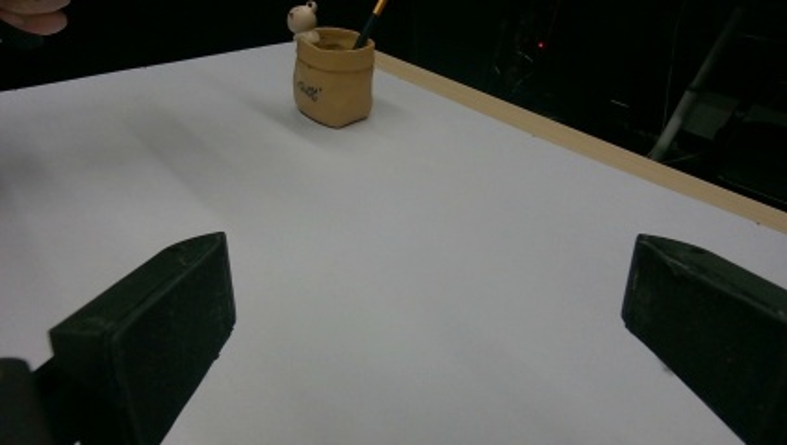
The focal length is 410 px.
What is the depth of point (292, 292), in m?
0.24
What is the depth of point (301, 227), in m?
0.29
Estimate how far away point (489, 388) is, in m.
0.20
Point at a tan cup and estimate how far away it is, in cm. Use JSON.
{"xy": [335, 67], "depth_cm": 36.6}
